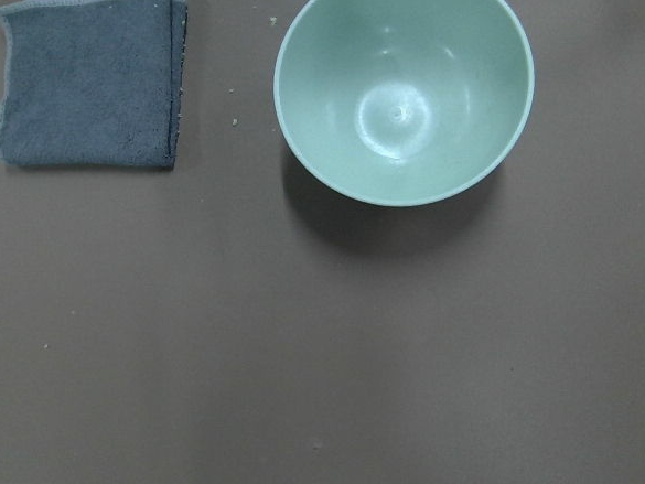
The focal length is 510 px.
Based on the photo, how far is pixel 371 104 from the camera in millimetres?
317

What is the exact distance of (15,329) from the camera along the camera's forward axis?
0.338 m

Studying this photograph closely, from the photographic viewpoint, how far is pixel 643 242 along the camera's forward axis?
0.300 meters

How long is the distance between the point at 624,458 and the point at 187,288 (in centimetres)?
27.7

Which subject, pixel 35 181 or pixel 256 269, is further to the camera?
pixel 35 181

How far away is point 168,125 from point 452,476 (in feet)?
0.911

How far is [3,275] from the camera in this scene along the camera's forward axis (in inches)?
13.48

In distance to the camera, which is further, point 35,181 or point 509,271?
point 35,181

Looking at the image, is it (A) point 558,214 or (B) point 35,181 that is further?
(B) point 35,181

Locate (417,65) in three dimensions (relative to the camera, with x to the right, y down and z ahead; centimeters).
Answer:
(5.8, -10.8, 31.4)

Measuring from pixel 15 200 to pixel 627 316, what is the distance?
1.302 ft

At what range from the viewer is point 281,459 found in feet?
1.021

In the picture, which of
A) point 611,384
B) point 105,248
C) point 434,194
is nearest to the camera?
point 434,194

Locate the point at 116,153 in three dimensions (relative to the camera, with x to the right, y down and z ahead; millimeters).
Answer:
(-134, -57, 329)

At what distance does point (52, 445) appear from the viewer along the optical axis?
32.8cm

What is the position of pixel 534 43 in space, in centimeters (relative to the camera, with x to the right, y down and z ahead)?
(13.1, -12.3, 31.7)

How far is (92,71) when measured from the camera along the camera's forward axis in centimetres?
34.1

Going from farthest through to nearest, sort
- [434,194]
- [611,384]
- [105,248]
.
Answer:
1. [105,248]
2. [611,384]
3. [434,194]

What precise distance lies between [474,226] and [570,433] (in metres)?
0.131

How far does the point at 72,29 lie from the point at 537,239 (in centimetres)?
33.5

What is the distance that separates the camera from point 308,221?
0.323 metres

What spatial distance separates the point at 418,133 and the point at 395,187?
4.5 cm

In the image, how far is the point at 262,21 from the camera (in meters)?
0.338
